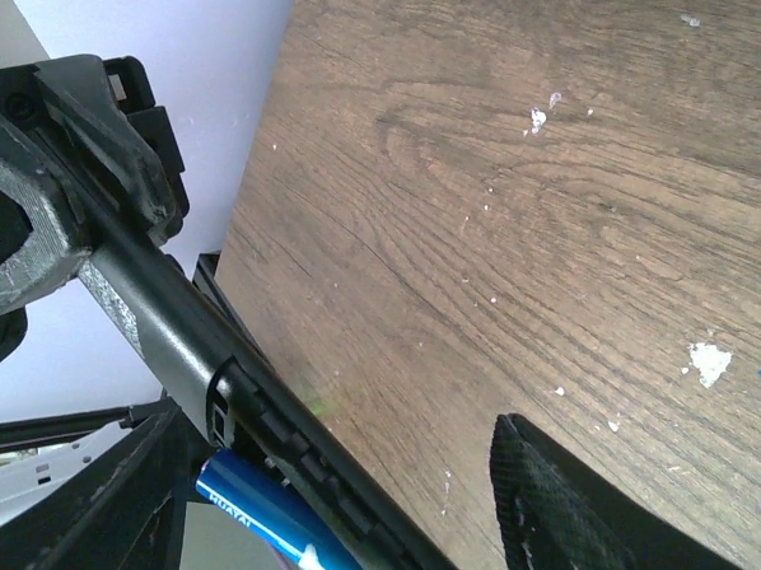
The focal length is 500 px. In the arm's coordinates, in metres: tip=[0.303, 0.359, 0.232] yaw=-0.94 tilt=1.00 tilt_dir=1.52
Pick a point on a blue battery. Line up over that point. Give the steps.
Blue battery: pixel (250, 499)
Where the gripper would land: (710, 375)
Error right in the picture ≈ -0.017 m
Error up in the picture ≈ -0.012 m
Picture right, in the arm's axes = (cos(yaw), sin(yaw)) = (cos(-0.94), sin(-0.94)) = (0.590, -0.808)
Picture up, in the arm's axes = (-sin(yaw), cos(yaw)) = (0.808, 0.590)
Move = error right · picture right + error up · picture up = -0.017 · (0.590, -0.808) + (-0.012) · (0.808, 0.590) = (-0.020, 0.007) m
Goal = tip + move = (0.303, 0.359) + (-0.020, 0.007) = (0.283, 0.366) m
Distance to move = √((-0.020)² + 0.007²) = 0.021 m
Lined up to begin with (within 0.02 m)? 0.021 ≥ 0.02, so no
